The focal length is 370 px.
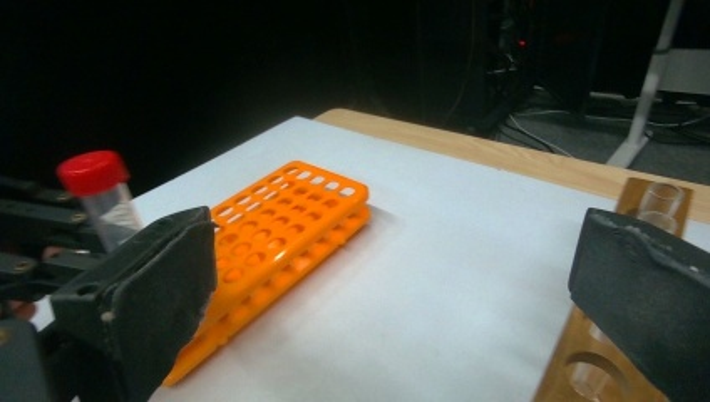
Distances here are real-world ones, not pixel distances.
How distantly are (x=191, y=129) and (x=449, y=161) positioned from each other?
834 millimetres

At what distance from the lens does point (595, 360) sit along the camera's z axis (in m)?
0.160

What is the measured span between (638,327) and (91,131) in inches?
39.39

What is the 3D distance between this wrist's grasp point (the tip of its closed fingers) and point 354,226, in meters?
0.253

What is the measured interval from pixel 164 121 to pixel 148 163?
0.394 ft

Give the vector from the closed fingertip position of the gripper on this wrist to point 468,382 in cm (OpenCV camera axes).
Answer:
(6.7, 11.5, 12.9)

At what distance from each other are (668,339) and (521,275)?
10.14 inches

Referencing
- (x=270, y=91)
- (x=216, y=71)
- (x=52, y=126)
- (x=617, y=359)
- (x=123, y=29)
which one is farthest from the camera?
(x=270, y=91)

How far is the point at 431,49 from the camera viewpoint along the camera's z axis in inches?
58.22

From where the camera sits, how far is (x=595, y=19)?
4.412 ft

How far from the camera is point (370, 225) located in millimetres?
392

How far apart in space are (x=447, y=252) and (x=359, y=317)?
0.346 ft

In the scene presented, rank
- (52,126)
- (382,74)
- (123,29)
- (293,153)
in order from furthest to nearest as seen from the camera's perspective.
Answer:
1. (382,74)
2. (123,29)
3. (52,126)
4. (293,153)

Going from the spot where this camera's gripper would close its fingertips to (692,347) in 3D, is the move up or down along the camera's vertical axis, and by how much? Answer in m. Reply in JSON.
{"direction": "down", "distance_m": 0.018}

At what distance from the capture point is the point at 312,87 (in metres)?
1.504

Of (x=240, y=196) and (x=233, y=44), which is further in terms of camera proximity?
(x=233, y=44)

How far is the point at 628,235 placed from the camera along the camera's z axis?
0.233ft

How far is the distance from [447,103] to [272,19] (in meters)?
0.792

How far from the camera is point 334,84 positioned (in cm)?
163.4

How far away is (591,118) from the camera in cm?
175.8

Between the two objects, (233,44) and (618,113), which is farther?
(618,113)

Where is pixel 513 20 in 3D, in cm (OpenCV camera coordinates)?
(79.1, -89.4, 180.0)

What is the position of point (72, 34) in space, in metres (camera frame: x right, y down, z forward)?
(-0.584, -0.345, 0.750)

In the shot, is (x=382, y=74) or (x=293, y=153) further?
(x=382, y=74)

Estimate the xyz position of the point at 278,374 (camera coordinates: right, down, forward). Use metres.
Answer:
(-0.056, 0.129, 0.268)

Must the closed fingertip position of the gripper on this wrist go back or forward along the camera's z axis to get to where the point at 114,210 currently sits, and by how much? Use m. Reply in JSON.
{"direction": "forward", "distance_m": 0.049}

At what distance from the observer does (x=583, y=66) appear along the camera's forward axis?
57.23 inches
